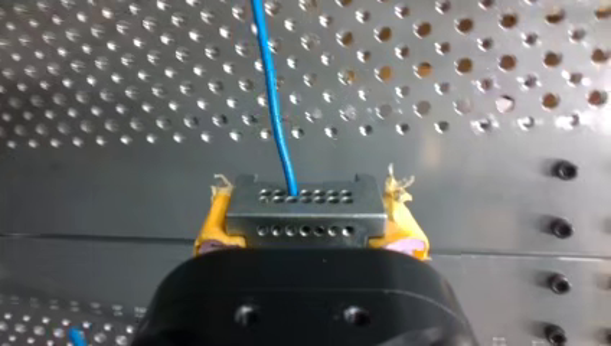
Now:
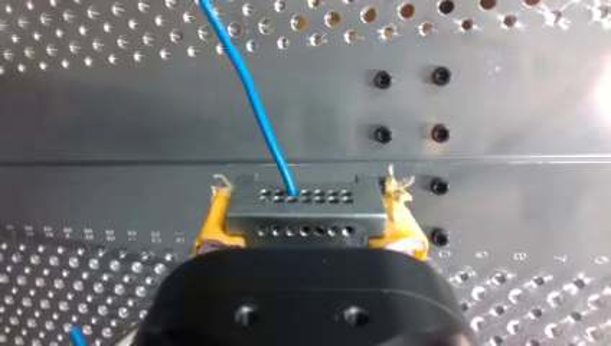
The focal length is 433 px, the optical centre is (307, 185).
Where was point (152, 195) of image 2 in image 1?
hidden
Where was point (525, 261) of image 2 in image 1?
out of view
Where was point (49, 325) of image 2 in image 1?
out of view
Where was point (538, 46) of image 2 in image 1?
out of view
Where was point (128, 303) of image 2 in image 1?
out of view
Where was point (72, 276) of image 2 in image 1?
out of view
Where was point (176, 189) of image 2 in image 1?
hidden
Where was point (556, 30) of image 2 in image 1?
out of view
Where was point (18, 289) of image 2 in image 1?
out of view
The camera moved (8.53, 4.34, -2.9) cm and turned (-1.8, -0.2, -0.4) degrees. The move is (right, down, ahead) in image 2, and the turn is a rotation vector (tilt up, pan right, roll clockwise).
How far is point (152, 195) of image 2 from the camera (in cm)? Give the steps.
Match in image 1: hidden, so can't triangulate
Depth by eye ≈ 33.8 cm
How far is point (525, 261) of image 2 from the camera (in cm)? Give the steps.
Match in image 1: out of view, so can't triangulate
Depth by eye ≈ 26.3 cm
